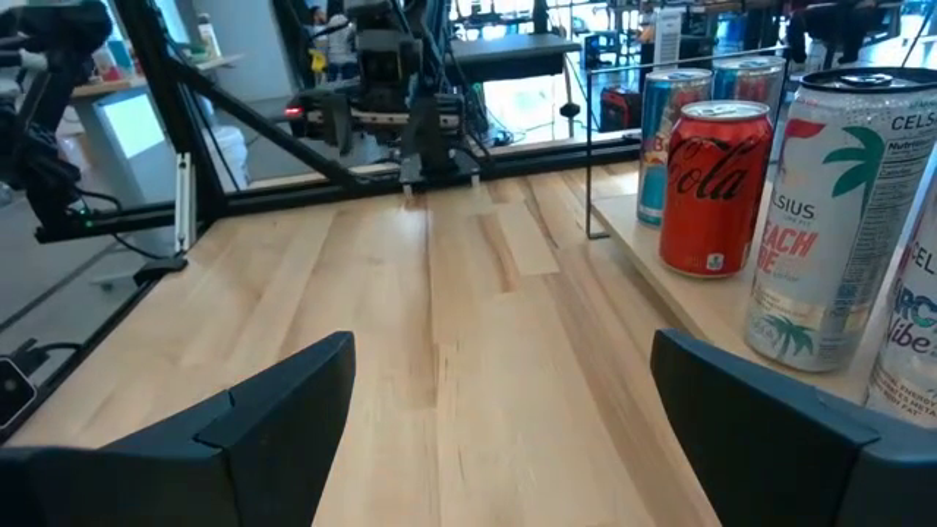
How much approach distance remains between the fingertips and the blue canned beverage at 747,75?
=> 0.331m
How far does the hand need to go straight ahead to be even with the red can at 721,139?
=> 0.222m
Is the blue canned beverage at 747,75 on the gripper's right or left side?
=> Right
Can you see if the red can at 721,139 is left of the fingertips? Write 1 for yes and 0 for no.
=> 0
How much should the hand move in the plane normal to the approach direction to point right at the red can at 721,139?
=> Right: 0.157m, then up: 0.025m
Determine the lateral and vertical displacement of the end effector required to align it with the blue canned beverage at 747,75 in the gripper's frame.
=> Right: 0.227m, then up: 0.068m
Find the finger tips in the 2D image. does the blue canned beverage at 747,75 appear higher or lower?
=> Higher
